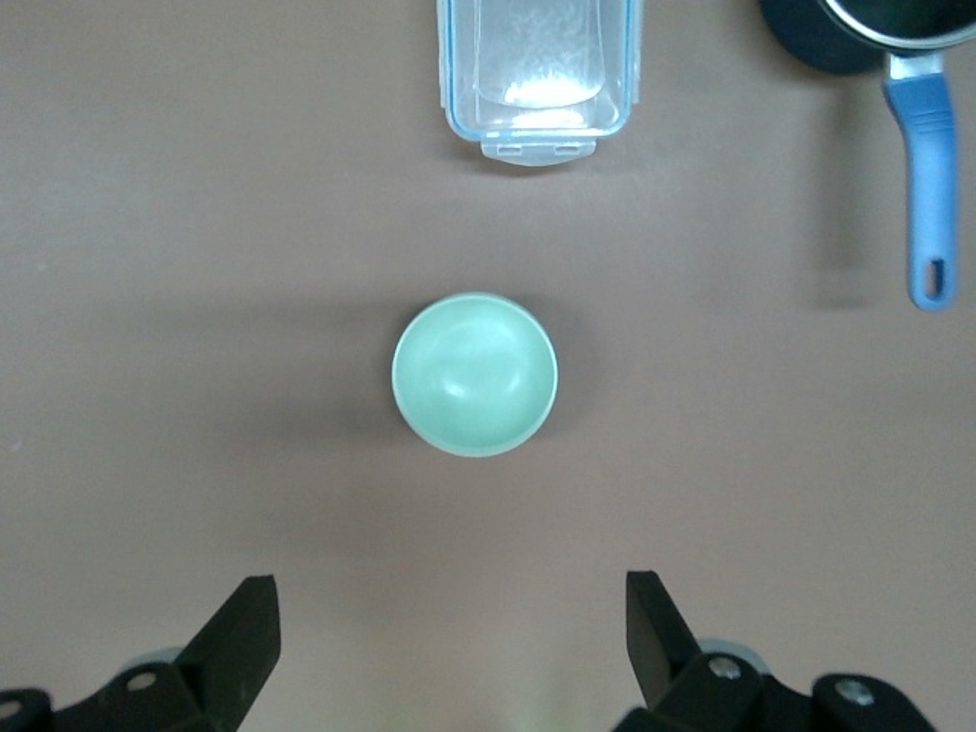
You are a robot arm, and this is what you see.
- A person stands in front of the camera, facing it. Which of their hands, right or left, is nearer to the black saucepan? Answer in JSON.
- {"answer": "left"}
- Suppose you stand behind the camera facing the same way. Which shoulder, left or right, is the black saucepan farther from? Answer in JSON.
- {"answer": "left"}
